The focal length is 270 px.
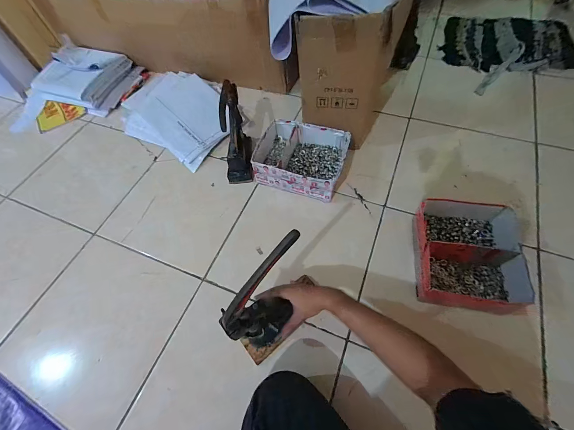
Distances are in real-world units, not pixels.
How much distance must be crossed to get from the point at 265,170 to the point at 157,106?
1.903 ft

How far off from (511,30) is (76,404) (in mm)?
2033

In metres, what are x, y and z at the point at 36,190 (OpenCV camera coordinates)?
(-0.906, -0.088, 0.986)

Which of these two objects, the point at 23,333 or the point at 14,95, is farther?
the point at 14,95

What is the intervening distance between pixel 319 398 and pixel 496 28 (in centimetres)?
166.3

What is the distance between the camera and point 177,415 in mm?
596

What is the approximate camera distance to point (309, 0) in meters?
0.61

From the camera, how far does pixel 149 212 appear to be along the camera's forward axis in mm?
877

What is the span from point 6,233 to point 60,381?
0.58m

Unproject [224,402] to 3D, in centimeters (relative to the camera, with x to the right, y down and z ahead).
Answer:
(-13.7, 40.9, 59.5)

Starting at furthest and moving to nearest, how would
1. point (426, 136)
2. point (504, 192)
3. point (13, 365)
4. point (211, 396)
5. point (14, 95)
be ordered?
point (14, 95)
point (426, 136)
point (504, 192)
point (13, 365)
point (211, 396)

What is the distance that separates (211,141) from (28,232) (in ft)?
2.23

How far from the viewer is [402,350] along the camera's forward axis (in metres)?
0.43

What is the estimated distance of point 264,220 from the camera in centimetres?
82.4

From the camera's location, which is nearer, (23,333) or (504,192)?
(23,333)

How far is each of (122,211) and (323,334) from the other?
2.388 ft

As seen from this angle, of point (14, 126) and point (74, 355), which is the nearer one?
point (74, 355)

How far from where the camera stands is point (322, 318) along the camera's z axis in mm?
677

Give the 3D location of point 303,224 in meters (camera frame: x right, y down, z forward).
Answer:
(0.049, 0.029, 0.808)

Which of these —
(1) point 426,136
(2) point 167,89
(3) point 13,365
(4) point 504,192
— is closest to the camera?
(3) point 13,365

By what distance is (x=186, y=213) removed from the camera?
87.5 cm

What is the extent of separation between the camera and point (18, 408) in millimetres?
621

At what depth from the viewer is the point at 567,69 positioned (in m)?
1.03
